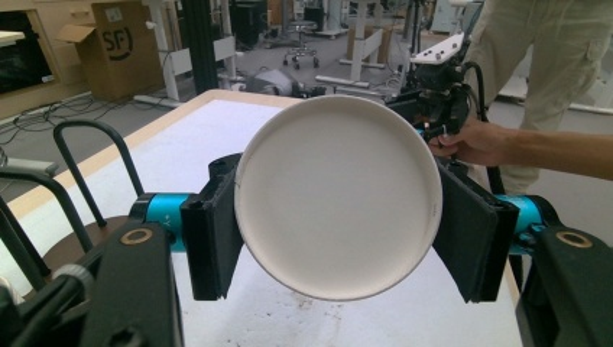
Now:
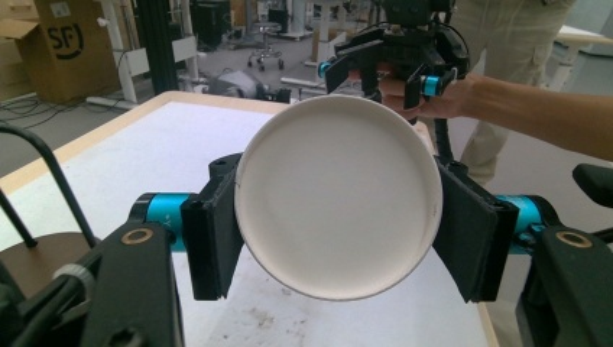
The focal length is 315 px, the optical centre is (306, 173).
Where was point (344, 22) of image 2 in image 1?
[381, 18]
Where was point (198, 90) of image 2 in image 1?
[236, 88]
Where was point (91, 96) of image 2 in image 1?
[138, 94]
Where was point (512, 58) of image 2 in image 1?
[562, 53]
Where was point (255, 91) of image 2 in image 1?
[290, 89]
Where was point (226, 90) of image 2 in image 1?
[262, 88]
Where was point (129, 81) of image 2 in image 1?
[172, 80]
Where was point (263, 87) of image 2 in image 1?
[299, 85]
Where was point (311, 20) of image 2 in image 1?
[347, 18]
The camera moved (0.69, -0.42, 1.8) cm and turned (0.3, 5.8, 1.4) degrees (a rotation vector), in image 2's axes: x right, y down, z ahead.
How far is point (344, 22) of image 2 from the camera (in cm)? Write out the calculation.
In image 1: (381, 18)
Lens distortion: small
With the camera's turn undone = (381, 18) rotated by (-0.3, -5.8, -1.4) degrees = (344, 21)
Shift in y = 21 - 22 = -1 px, too small to triangulate
Depth ≈ 323.1 cm
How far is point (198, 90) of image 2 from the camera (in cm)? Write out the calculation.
In image 1: (236, 88)
Lens distortion: small
With the camera's turn undone = (236, 88) rotated by (-0.3, -5.8, -1.4) degrees = (200, 90)
Shift in x = 200 - 198 = 2 px, too small to triangulate
Depth ≈ 231.6 cm
